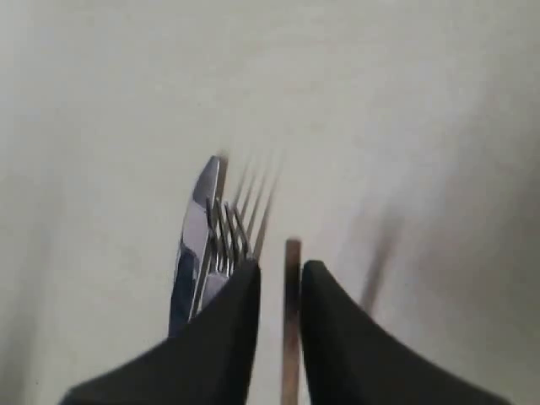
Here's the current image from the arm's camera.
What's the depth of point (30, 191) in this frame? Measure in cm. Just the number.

27.4

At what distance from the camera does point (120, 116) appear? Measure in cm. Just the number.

23.4

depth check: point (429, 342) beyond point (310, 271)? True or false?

True.

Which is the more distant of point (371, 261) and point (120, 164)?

point (120, 164)

